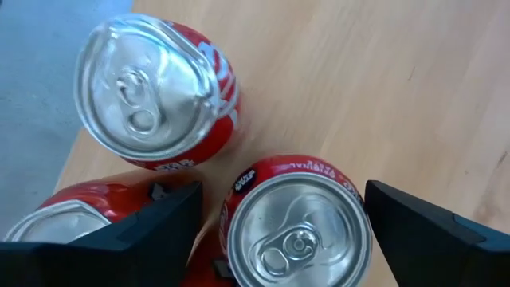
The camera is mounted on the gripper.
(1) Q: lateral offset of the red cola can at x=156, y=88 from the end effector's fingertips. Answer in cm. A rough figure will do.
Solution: Approximately 5 cm to the left.
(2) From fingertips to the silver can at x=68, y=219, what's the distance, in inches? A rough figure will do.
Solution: Around 3 in to the silver can at x=68, y=219.
